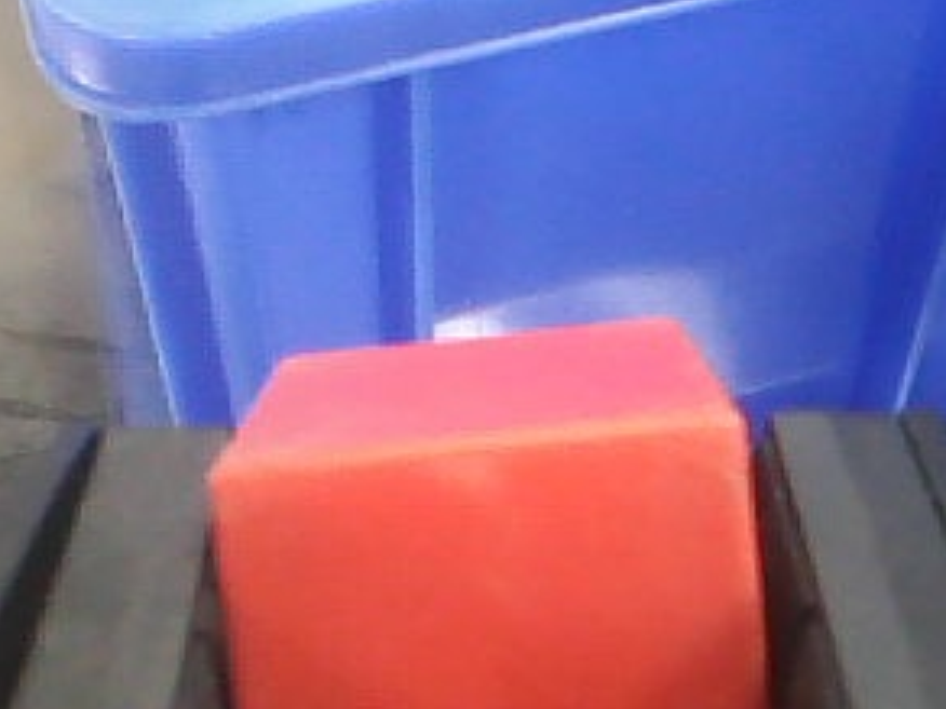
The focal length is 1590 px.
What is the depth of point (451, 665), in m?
0.099
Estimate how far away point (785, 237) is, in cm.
28.6
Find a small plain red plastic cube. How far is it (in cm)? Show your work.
Location: (490, 558)
Opposite edges: (234, 678), (762, 624)
Size in pixels = sqrt((762 - 234)**2 + (678 - 624)**2) = 531 px
Physical size ~ 3.3 cm
Distance from the camera = focal length * physical size / size in pixels = 1590 * 3.3 / 531 = 9.9 cm
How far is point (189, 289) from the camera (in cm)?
27.5
